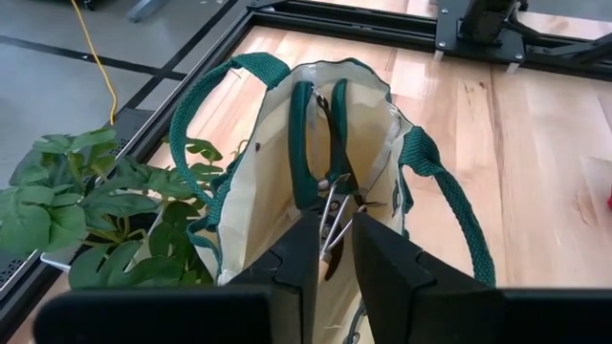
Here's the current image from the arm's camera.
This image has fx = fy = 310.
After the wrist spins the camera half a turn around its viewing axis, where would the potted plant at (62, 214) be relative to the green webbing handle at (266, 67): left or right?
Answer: right
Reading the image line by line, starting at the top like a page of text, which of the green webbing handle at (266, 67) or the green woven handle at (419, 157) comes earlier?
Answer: the green webbing handle
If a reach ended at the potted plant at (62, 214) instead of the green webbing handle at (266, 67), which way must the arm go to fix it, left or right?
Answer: right
